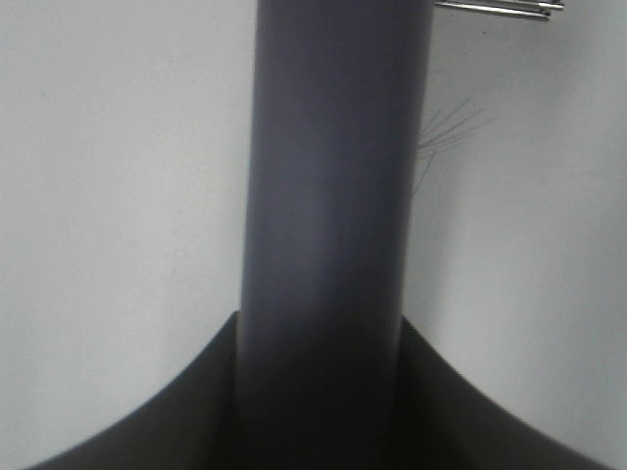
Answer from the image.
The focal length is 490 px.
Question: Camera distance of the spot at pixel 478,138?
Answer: Maybe 0.188 m.

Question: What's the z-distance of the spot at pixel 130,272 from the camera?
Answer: The camera is 0.200 m from the spot at pixel 130,272.

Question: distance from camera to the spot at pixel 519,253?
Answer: Approximately 0.197 m.

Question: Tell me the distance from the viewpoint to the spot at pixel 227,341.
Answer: About 0.098 m from the camera.

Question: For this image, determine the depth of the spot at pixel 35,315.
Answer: Roughly 0.204 m.

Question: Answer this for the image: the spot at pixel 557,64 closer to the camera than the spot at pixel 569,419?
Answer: yes

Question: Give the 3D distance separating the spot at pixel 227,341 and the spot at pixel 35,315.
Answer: They're about 0.145 m apart.

